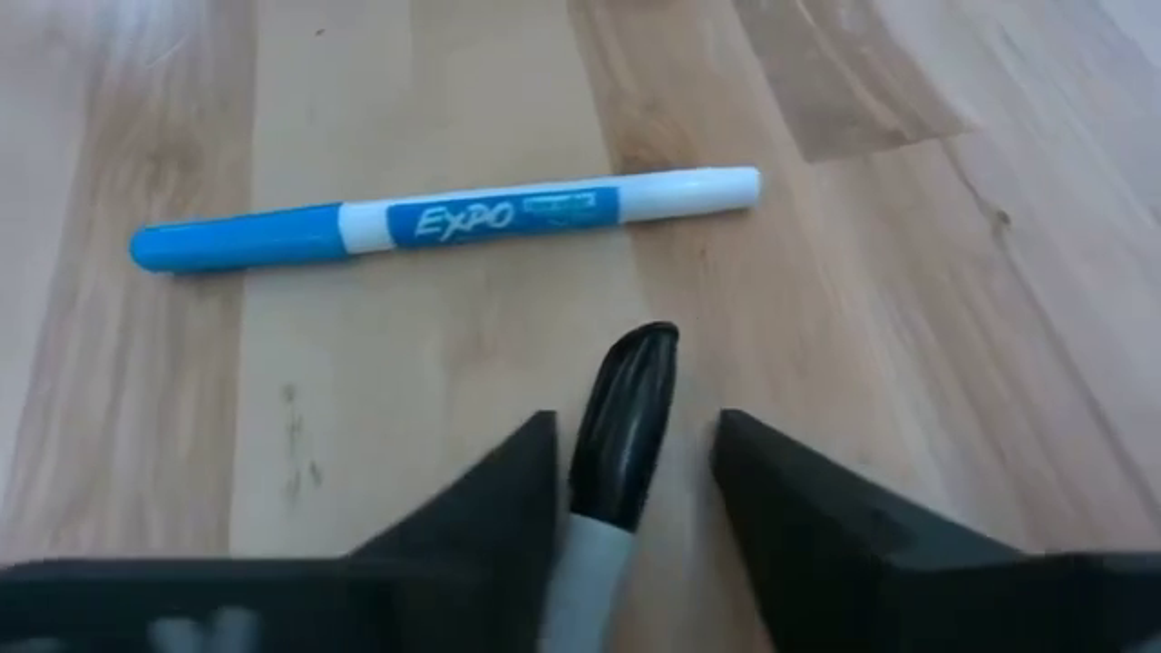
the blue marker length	106 mm
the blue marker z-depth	96 mm
